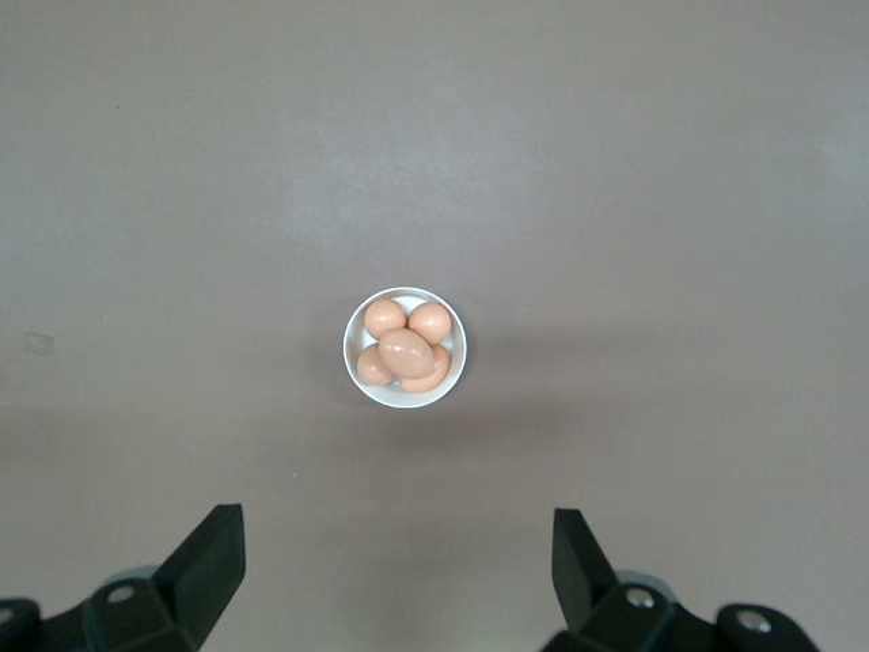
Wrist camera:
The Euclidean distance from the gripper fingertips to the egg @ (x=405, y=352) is 32cm.
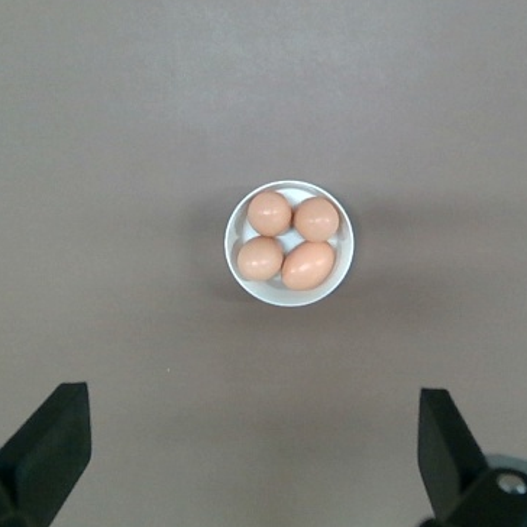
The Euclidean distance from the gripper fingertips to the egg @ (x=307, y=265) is 35cm.
